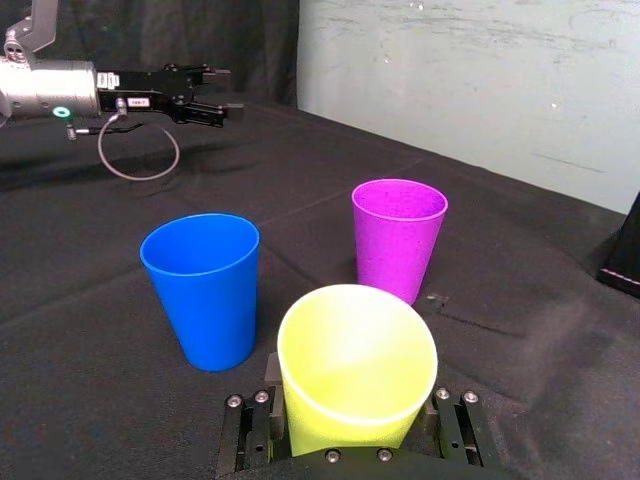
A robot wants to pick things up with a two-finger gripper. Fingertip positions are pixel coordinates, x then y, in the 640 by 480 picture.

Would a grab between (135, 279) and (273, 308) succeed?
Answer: Yes

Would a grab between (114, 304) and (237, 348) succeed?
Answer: No

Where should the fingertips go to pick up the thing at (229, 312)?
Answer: [[132, 298], [279, 269]]

